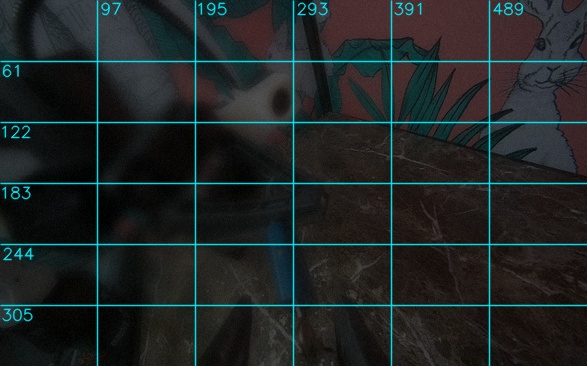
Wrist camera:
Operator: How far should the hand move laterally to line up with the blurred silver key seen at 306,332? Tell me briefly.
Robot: Just about 0.7 centimeters to the right.
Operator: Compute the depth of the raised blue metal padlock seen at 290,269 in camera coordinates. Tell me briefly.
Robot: 8.9 centimeters or so.
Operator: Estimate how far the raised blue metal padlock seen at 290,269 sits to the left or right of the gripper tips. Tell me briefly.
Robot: Close to 0.1 centimeters to the right.
